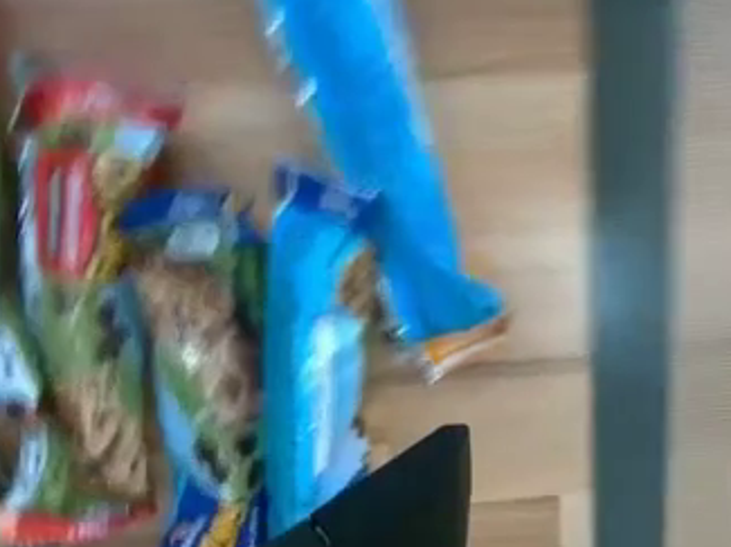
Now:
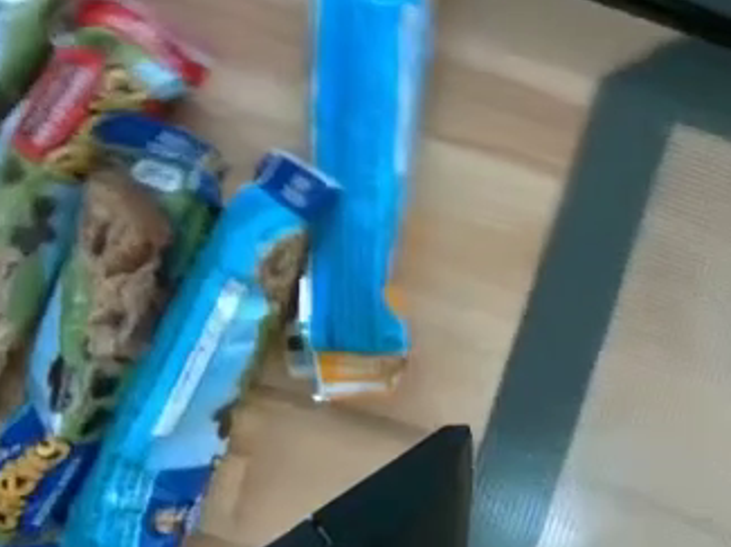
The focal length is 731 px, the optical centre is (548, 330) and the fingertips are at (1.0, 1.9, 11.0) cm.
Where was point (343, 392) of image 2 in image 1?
[453, 363]
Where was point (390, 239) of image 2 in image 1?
[446, 212]
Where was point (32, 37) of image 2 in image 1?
out of view
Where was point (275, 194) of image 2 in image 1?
[314, 215]
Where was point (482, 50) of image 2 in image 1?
out of view
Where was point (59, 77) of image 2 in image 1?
[52, 190]
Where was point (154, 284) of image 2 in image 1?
[244, 340]
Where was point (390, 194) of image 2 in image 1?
[429, 171]
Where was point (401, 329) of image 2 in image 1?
[493, 295]
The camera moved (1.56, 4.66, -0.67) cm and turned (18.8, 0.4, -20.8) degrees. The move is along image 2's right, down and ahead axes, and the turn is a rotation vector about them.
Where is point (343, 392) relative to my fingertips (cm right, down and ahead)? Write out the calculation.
Match in image 1: (453, 363)
Lens distortion: small
Corrected for the turn = (453, 363) rotated by (-18.8, -0.4, 20.8) degrees = (391, 570)
Parallax in y = 570 - 392 = 178 px
Pixels from centre = 570 - 330 = 240 px
Depth = (focal length × move down - pixels from centre × move ahead) / parallax = (731 × 4.66 - 240 × (-0.67)) / 178 = (3406.46 - (-160.8)) / 178 = 3567.26 / 178 = 20.0 cm
Right of the camera = (x - centre x) × depth / focal length = (343 - 548) × 20.0 / 731 = -5.6 cm
Down from the camera = (y - centre y) × depth / focal length = (392 - 330) × 20.0 / 731 = 1.7 cm
Offset = (right, down, depth) - fingertips = (-5.6, 1.7, 20.0) - (1.0, 1.9, 11.0) = (-6.6, -0.2, 9.0) cm
Is that point where the fingertips would close? no
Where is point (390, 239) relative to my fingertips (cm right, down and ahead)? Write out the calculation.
Match in image 1: (446, 212)
Lens distortion: small
Corrected for the turn = (446, 212) rotated by (-18.8, -0.4, 20.8) degrees = (447, 419)
Parallax in y = 419 - 239 = 180 px
Pixels from centre = 419 - 330 = 89 px
Depth = (focal length × move down - pixels from centre × move ahead) / parallax = (731 × 4.66 - 89 × (-0.67)) / 180 = (3406.46 - (-59.63)) / 180 = 3466.09 / 180 = 19.3 cm
Right of the camera = (x - centre x) × depth / focal length = (390 - 548) × 19.3 / 731 = -4.2 cm
Down from the camera = (y - centre y) × depth / focal length = (239 - 330) × 19.3 / 731 = -2.4 cm
Offset = (right, down, depth) - fingertips = (-4.2, -2.4, 19.3) - (1.0, 1.9, 11.0) = (-5.2, -4.3, 8.3) cm
Is that point where the fingertips would close? no
